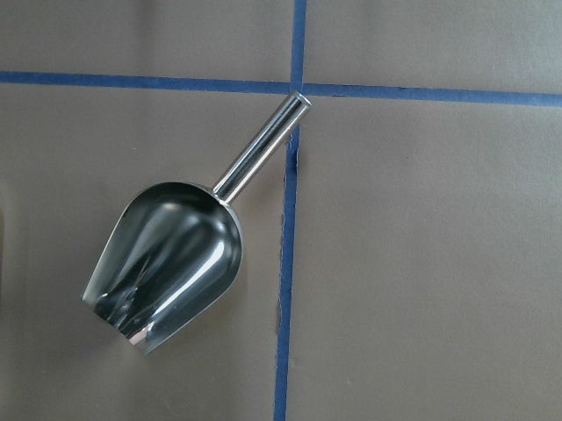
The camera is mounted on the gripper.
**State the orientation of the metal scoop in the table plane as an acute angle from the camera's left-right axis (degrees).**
50

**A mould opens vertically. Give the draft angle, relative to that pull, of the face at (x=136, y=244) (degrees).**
82

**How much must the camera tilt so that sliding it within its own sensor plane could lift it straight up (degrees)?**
89

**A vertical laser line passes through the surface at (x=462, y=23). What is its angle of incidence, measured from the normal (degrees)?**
0

